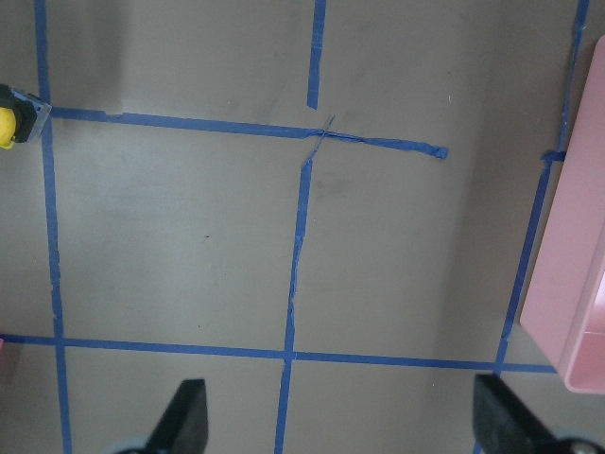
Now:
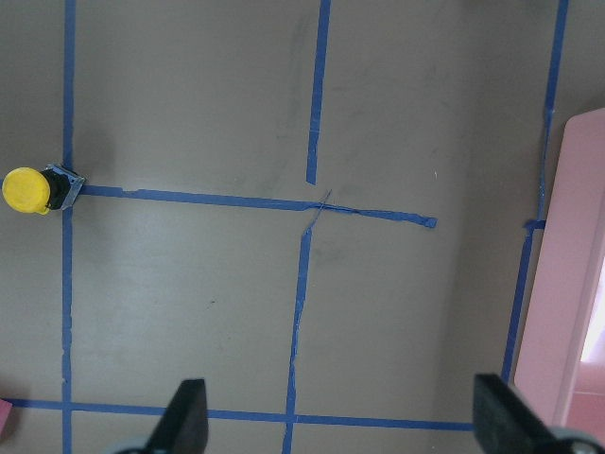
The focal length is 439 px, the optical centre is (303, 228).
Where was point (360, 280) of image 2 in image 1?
[364, 215]
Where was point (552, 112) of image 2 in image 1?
[583, 28]
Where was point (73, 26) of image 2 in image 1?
out of view
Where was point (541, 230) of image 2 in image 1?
[560, 162]
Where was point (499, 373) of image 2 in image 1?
[504, 314]
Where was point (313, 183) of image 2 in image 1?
[314, 107]
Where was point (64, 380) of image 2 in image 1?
[55, 316]
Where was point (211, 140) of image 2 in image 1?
[201, 57]
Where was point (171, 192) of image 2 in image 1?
[159, 116]
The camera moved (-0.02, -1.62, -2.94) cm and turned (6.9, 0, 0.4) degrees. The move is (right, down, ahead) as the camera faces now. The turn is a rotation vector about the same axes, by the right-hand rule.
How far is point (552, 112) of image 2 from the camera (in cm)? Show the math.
Match in image 1: (583, 28)
Lens distortion: small
Without the rotation = (583, 28) rotated by (-6.9, 0, -0.4) degrees = (569, 87)
Shift in y = 87 − 112 = -25 px
Pixels from centre = 87 − 228 = -141 px
Depth = (focal length × move down − pixels from centre × move ahead) / shift = (439 × (-1.62) − (-141) × (-2.94)) / (-25) = (-711.18 − 414.54) / (-25) = -1125.72 / (-25) = 45.0 cm
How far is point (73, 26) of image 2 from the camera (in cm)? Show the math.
Match in image 1: out of view, so can't triangulate
Estimated depth ≈ 41.4 cm
